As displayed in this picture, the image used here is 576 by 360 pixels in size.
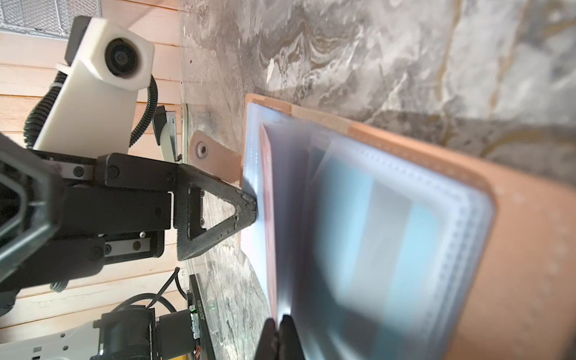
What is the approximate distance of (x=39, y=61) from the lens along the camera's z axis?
1.614 feet

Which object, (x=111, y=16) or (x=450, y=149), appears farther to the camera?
(x=111, y=16)

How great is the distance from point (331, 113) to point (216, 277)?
271mm

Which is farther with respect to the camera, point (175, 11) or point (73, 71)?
point (175, 11)

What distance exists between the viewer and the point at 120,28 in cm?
14.9

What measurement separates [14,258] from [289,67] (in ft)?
0.407

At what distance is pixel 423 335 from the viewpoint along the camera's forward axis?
0.065 meters

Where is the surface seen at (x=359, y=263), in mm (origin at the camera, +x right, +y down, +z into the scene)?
(22, 25, 84)

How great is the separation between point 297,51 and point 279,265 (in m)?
0.091

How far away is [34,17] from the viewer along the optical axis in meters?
0.427

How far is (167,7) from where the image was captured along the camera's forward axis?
55.5 centimetres

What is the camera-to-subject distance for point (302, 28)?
113 mm

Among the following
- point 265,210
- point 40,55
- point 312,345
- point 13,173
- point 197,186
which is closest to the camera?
point 13,173

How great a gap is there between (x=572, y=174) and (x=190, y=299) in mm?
538

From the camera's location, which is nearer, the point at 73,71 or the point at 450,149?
the point at 450,149

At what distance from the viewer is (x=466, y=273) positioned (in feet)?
0.185

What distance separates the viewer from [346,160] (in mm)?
89

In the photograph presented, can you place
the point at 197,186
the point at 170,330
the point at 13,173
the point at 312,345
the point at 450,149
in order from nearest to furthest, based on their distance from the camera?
1. the point at 450,149
2. the point at 13,173
3. the point at 312,345
4. the point at 197,186
5. the point at 170,330

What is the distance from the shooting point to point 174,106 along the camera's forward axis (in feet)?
2.028

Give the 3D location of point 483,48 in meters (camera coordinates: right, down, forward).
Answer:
(0.039, -0.025, 0.055)

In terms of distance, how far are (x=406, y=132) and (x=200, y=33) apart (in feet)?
1.060

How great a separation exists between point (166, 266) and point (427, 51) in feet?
2.613

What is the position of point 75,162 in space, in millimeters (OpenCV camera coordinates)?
(-128, -10, 155)
